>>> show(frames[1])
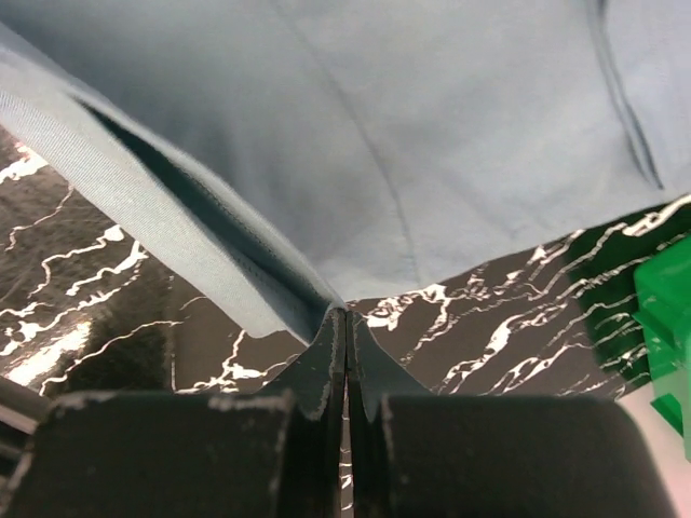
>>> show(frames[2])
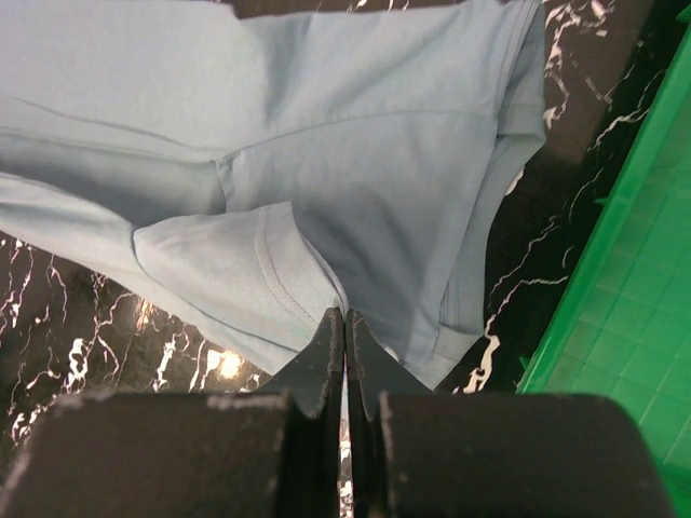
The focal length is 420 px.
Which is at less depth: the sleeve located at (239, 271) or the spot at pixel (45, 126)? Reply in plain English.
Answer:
The sleeve located at (239, 271) and the spot at pixel (45, 126) differ in depth, and the closer of them is the sleeve located at (239, 271).
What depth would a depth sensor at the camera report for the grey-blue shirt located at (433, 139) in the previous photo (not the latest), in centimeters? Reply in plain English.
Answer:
The distance between the lens and the grey-blue shirt located at (433, 139) in the previous photo (not the latest) is 19.4 centimetres.
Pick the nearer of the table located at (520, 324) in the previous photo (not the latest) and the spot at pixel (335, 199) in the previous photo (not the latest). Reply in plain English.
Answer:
Between the spot at pixel (335, 199) in the previous photo (not the latest) and the table located at (520, 324) in the previous photo (not the latest), the nearer to the camera turns out to be the spot at pixel (335, 199) in the previous photo (not the latest).
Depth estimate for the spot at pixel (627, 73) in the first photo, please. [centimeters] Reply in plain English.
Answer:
The picture puts the spot at pixel (627, 73) in the first photo at a depth of 19.6 centimetres.
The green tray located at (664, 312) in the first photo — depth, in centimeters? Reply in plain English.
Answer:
The green tray located at (664, 312) in the first photo appears at a camera distance of 26.8 centimetres.
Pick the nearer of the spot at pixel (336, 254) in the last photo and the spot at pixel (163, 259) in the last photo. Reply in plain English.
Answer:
Depth-wise, of the spot at pixel (336, 254) in the last photo and the spot at pixel (163, 259) in the last photo, the nearer is the spot at pixel (163, 259) in the last photo.
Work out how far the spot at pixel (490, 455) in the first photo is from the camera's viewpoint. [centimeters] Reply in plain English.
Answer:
Relative to the camera, the spot at pixel (490, 455) in the first photo sits at a depth of 3.1 centimetres.
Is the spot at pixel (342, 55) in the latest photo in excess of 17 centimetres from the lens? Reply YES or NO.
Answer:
YES
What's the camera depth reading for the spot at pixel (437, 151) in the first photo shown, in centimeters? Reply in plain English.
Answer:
From the lens, the spot at pixel (437, 151) in the first photo shown is about 19.8 centimetres away.
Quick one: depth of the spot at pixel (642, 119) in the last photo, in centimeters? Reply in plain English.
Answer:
From the lens, the spot at pixel (642, 119) in the last photo is about 28.7 centimetres away.
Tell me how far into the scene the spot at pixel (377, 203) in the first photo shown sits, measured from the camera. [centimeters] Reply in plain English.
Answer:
In camera coordinates, the spot at pixel (377, 203) in the first photo shown has a depth of 20.5 centimetres.
